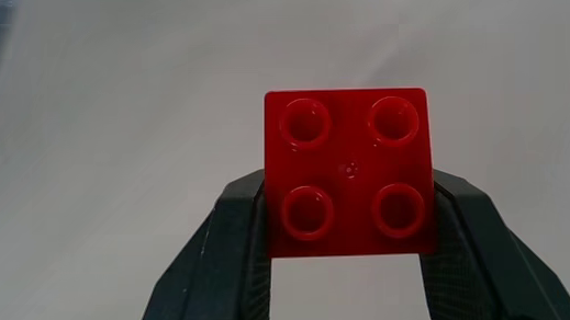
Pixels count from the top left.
> check: width of the red cube @ column 348, row 176 < 2 in?
Yes
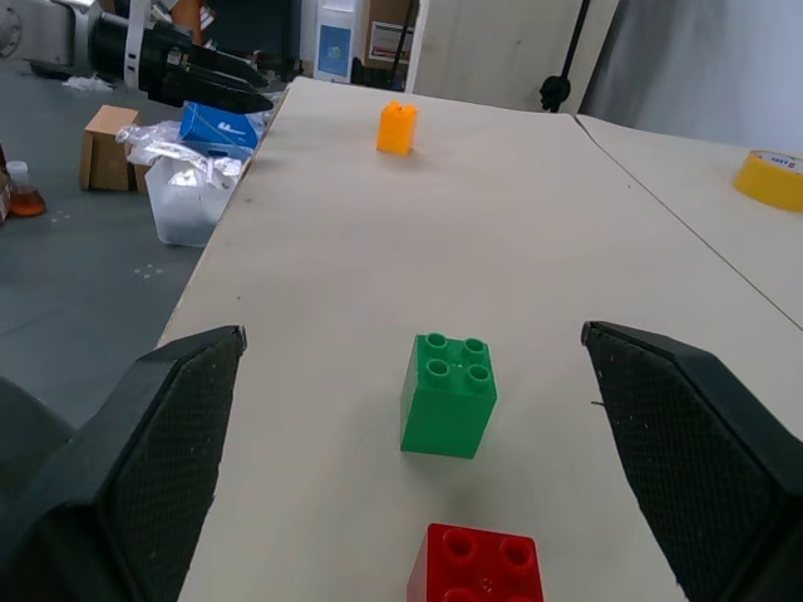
> check: width of the orange-yellow cube @ column 397, row 122 < 0.7 in?
No
